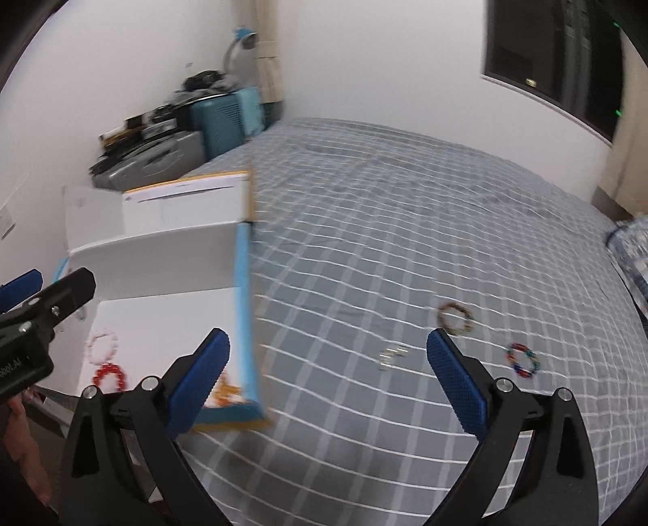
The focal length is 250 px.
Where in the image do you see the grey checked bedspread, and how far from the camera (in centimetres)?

(405, 243), 49.6 cm

